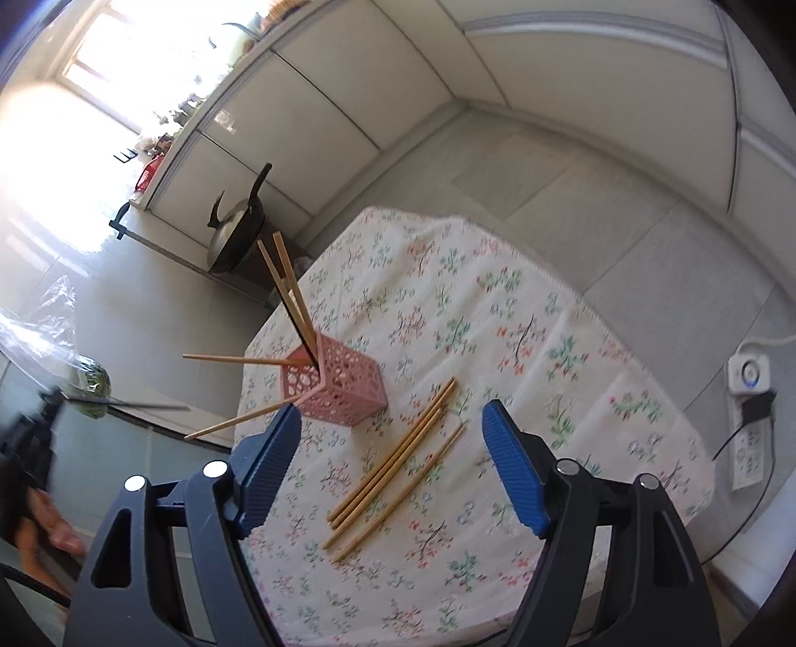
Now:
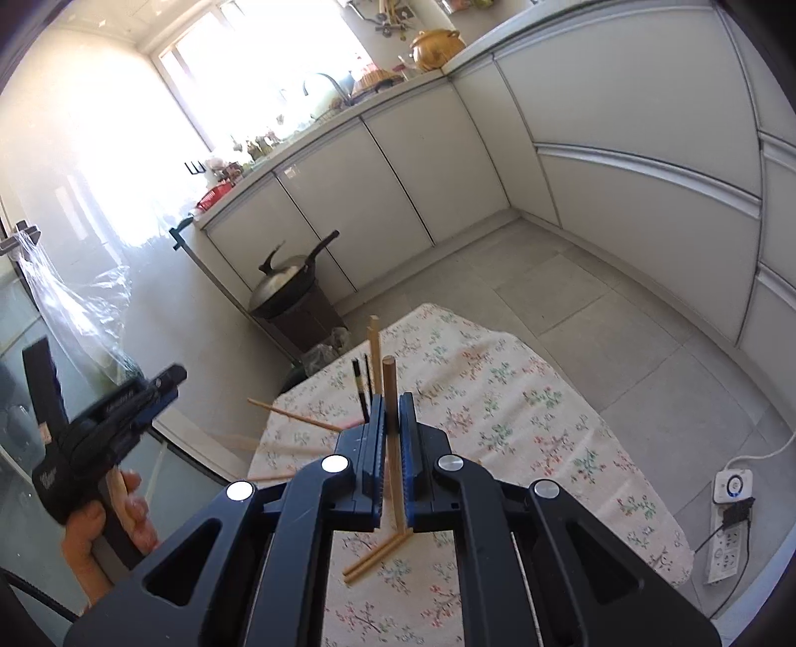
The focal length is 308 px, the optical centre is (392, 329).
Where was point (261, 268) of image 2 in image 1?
[210, 224]
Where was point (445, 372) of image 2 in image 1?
[390, 274]
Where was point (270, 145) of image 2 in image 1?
[195, 106]
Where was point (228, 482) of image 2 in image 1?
[220, 445]
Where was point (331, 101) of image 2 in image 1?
[243, 45]
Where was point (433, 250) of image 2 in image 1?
[382, 157]
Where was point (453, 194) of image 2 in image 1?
[389, 97]
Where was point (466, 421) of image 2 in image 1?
[419, 323]
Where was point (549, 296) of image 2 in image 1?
[509, 177]
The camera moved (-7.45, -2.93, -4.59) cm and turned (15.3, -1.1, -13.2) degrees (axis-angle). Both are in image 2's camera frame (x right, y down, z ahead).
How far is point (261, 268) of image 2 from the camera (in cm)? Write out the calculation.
Match in image 1: (210, 224)
Lens distortion: too large to triangulate
Estimated depth ~ 106.0 cm
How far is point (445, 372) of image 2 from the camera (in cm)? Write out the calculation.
Match in image 1: (390, 274)
Lens distortion: small
Without the rotation = (390, 274) rotated by (-15.3, 1.1, 13.2) degrees = (399, 358)
Parallax in x = 399 - 445 = -46 px
Pixels from centre = 399 - 392 = 7 px
Depth = (focal length * move right - pixels from centre * move ahead) / parallax = (308 * (-7.45) - 7 * (-4.59)) / (-46) = (-2294.6 - (-32.13)) / (-46) = -2262.47 / (-46) = 49.2 cm
